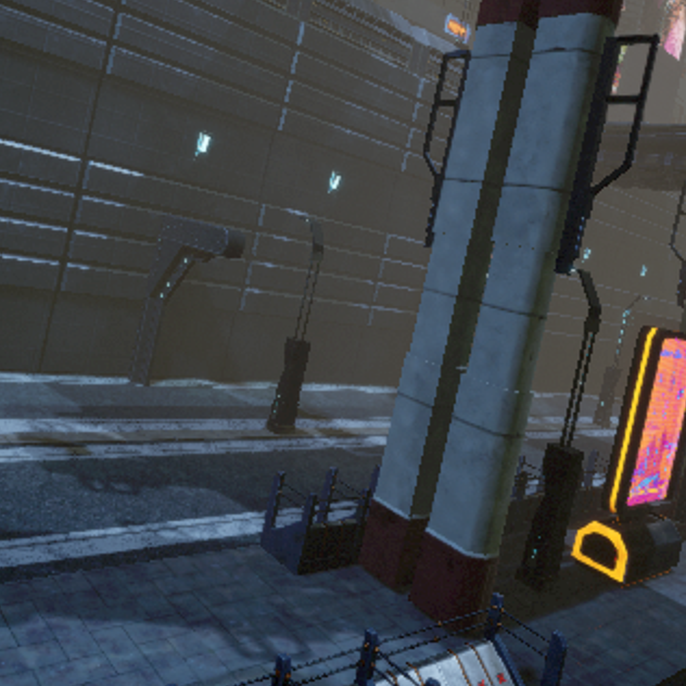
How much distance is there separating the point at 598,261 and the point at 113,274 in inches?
1067

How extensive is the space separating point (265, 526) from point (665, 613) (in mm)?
7350

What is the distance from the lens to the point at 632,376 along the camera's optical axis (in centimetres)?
1404

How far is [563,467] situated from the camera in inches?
504

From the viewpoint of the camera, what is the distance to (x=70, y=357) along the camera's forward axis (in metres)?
19.1

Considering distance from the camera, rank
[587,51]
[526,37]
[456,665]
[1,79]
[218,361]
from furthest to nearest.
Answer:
[218,361] → [1,79] → [526,37] → [587,51] → [456,665]

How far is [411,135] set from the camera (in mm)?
25625

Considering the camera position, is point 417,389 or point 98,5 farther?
point 98,5

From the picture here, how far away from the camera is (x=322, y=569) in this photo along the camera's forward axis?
11.8 m

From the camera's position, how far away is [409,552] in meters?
11.6

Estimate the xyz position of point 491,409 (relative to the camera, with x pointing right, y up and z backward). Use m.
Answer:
(2.10, -0.88, -10.46)

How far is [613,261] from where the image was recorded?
3853cm

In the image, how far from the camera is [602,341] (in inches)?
1545

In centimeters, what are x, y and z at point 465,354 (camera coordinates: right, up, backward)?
(194, -12, -1155)

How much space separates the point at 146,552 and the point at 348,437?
9.56 m

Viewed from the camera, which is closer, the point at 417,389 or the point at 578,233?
the point at 578,233

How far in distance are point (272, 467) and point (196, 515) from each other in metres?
3.50

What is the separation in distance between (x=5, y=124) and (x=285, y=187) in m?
9.10

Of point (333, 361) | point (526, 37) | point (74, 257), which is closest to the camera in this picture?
point (526, 37)

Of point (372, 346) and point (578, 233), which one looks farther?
point (372, 346)

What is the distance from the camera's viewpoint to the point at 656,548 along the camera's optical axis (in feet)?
48.6

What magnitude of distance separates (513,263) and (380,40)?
16.8m

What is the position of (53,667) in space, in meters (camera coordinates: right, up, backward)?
(-3.21, -3.49, -7.98)
